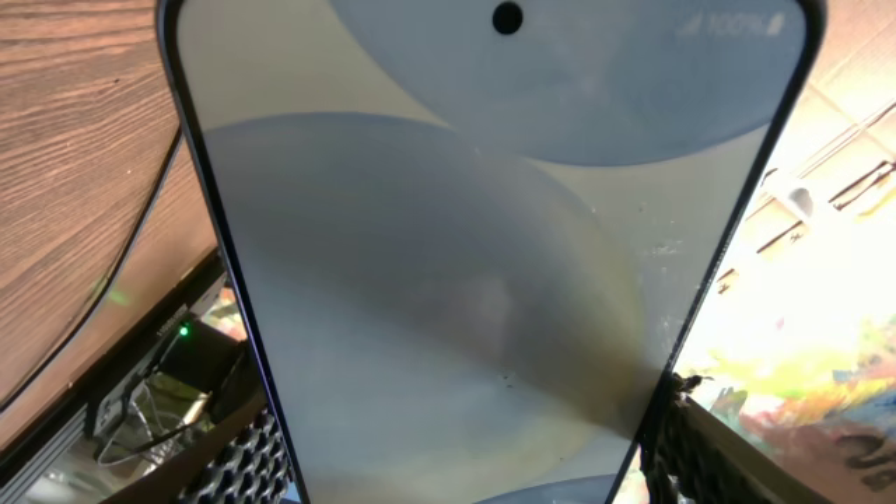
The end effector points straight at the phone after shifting 0.6 cm to the right and 5.5 cm up.
